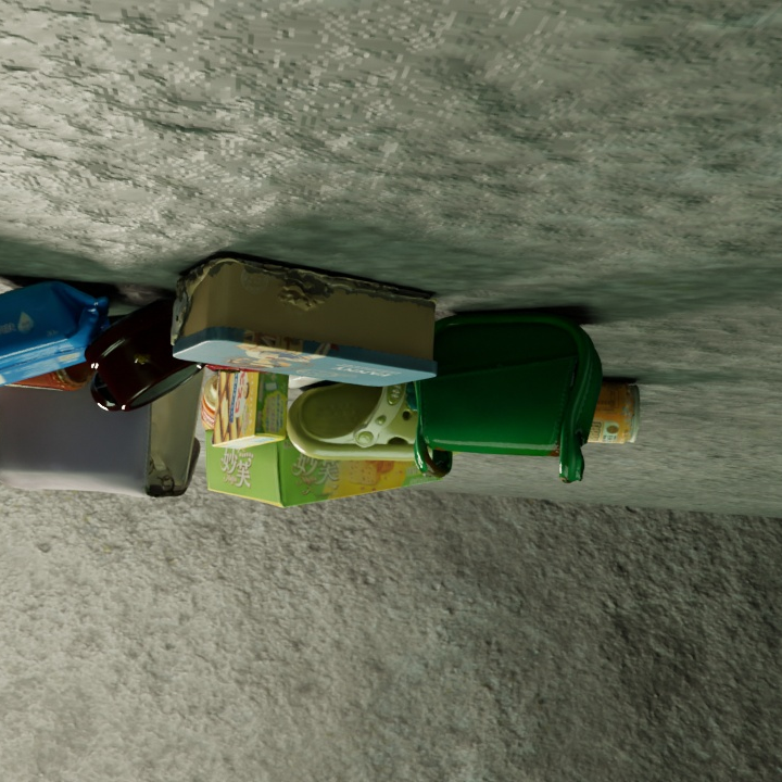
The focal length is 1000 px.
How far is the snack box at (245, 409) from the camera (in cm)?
92.1
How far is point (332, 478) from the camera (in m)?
1.03
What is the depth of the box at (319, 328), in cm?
67.1
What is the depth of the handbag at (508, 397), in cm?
71.4
